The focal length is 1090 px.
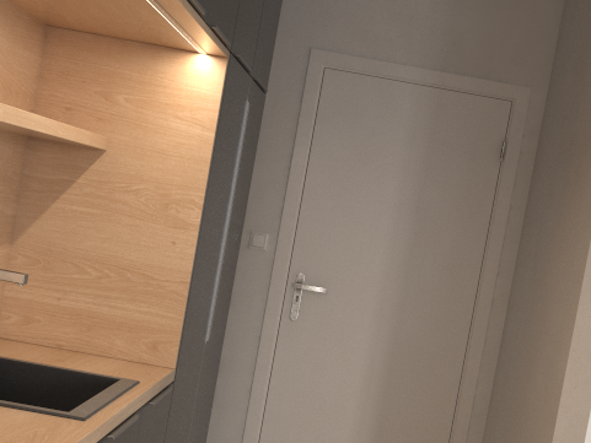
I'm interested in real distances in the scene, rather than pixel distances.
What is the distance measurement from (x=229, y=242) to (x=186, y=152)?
87 centimetres

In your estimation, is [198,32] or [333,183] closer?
[198,32]

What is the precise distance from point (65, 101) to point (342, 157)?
1503mm

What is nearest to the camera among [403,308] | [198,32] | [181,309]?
[198,32]

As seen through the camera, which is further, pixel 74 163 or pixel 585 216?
pixel 74 163

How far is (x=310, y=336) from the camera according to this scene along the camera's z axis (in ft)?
15.7

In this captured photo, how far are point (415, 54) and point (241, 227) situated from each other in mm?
1065

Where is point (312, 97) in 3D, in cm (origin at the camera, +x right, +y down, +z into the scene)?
(8, -54, 477)

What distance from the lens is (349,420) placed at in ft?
15.6

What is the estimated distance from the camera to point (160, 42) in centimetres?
349

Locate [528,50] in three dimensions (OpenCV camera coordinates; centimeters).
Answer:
(101, -74, 471)

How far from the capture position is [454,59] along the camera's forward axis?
15.5ft

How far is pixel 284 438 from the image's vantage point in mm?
4779

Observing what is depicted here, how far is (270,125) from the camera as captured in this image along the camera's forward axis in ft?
15.7

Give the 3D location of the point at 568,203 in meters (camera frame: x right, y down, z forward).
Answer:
(0.93, -0.06, 3.69)

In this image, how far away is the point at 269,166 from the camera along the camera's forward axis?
4786 millimetres

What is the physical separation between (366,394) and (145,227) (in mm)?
1600

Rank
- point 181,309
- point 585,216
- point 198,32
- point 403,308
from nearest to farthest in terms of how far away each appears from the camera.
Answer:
point 198,32 < point 585,216 < point 181,309 < point 403,308

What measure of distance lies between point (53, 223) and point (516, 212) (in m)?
2.07

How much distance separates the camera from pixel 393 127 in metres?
4.75

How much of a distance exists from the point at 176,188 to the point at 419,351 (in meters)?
1.64

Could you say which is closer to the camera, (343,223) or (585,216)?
(585,216)

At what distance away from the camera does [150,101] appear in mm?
3580
